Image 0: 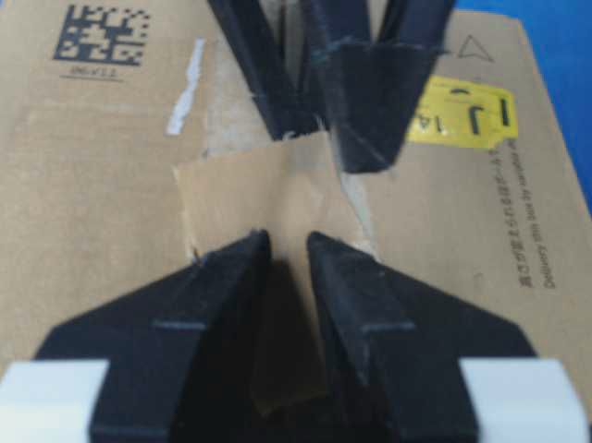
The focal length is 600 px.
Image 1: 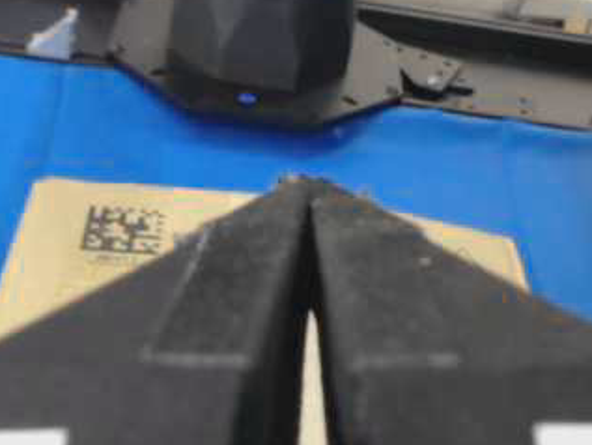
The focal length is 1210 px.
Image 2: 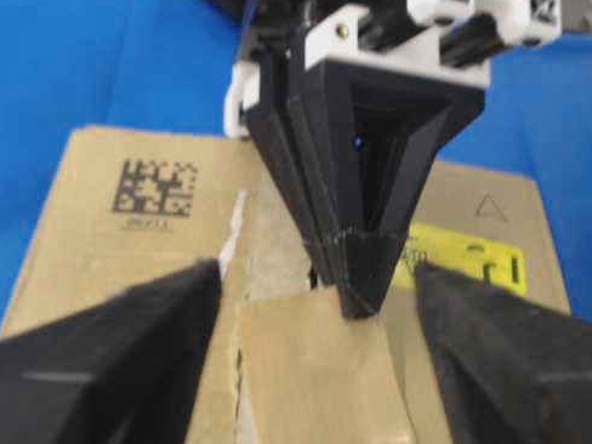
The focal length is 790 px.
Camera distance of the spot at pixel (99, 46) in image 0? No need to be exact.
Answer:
Roughly 211 mm.
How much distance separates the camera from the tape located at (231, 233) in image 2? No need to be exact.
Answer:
The camera is 304 mm from the tape located at (231, 233) in image 2.
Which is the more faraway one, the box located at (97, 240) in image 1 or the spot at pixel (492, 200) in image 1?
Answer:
The spot at pixel (492, 200) in image 1, it's more distant.
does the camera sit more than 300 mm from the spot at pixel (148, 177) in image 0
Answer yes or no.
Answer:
No
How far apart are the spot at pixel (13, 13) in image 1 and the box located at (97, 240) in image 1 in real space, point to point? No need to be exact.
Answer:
It's about 457 mm.
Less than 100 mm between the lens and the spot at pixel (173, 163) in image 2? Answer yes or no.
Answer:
No
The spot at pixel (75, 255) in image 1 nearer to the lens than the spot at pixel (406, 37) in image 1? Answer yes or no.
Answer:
Yes
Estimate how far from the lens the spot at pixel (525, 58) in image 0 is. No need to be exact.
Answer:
Close to 237 mm.
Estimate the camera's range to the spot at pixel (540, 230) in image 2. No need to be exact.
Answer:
It's 332 mm away.
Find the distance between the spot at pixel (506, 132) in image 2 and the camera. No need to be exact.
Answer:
Roughly 548 mm from the viewpoint.
